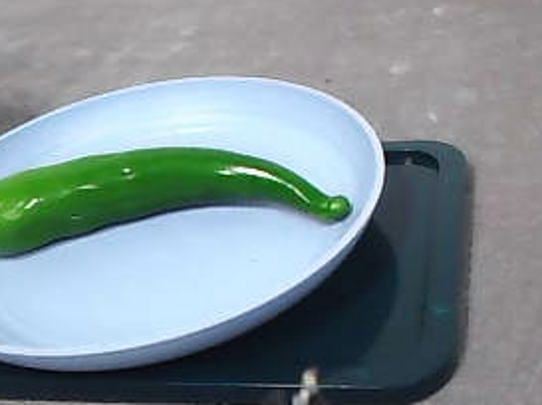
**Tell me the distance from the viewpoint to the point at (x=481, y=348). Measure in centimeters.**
Roughly 30.1 centimeters from the viewpoint.

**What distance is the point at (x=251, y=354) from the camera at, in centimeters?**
The point at (x=251, y=354) sits about 31.2 centimeters away.

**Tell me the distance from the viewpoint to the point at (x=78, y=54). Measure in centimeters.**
Looks like 58.2 centimeters.

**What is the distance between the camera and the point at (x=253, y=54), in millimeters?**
It's 540 millimeters away.

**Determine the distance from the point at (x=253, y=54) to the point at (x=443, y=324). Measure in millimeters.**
roughly 277 millimeters

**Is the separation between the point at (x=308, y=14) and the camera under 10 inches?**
no

